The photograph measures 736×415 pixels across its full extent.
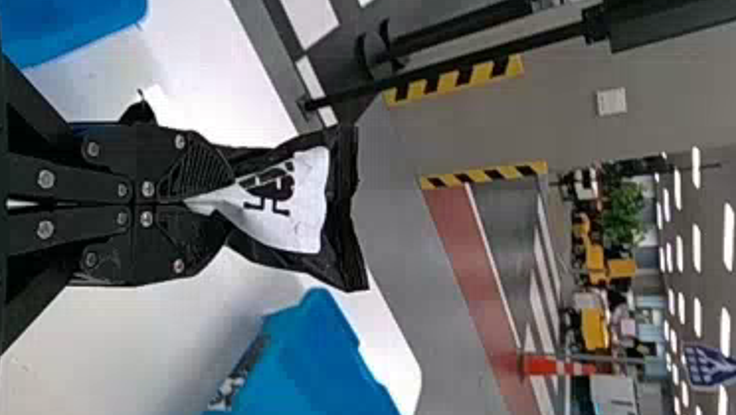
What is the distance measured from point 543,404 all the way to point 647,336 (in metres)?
5.589

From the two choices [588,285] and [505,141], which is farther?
[588,285]

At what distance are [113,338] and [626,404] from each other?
979.3 centimetres

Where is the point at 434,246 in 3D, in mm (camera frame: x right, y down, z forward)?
(464, 270, 3010)

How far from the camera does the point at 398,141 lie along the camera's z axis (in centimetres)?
266.1

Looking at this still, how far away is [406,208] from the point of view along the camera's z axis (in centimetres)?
267.3

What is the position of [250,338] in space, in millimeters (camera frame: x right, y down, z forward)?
(-133, 149, 483)

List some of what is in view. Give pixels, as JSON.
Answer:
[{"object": "black packet", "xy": [297, 200]}]

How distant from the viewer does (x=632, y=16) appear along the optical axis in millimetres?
1267

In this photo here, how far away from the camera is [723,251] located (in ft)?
21.214

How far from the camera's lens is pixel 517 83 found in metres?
2.234

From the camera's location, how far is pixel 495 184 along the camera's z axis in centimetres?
465.8

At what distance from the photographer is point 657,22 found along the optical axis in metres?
1.324

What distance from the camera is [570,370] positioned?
15.439ft

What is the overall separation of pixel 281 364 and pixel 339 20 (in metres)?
2.056

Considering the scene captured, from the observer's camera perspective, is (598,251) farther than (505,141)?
Yes

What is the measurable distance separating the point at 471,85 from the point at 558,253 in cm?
680.3

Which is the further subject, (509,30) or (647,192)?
(647,192)
